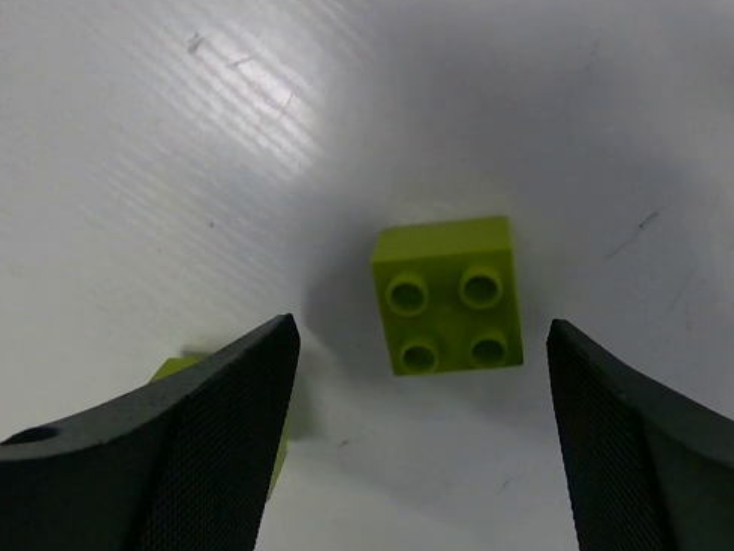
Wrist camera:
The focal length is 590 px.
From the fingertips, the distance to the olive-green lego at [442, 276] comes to 2.8 cm.
